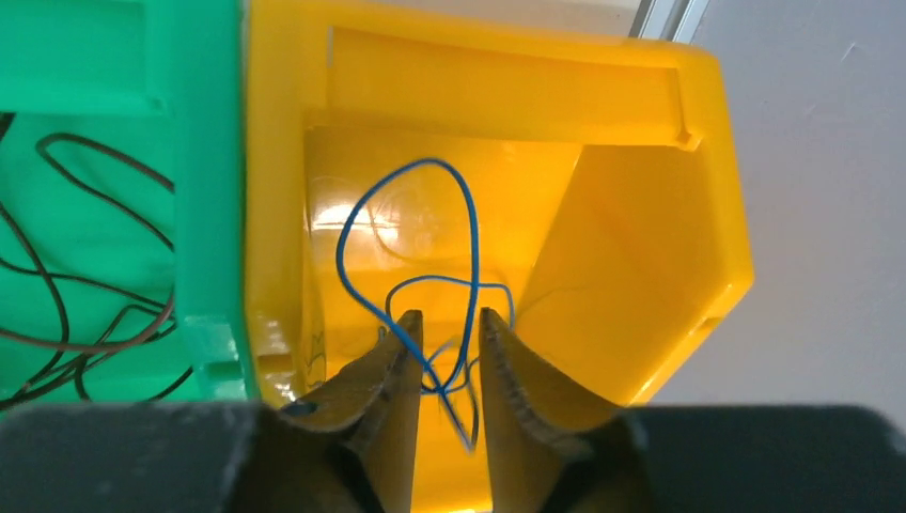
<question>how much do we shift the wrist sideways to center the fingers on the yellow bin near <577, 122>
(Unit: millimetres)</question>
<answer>It's 32 mm to the right.</answer>
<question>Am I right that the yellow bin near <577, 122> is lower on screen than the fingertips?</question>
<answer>No.</answer>
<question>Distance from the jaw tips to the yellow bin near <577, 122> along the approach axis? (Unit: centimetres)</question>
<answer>It's 1.7 cm.</answer>
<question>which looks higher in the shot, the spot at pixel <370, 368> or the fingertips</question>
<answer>The fingertips are higher in the shot.</answer>
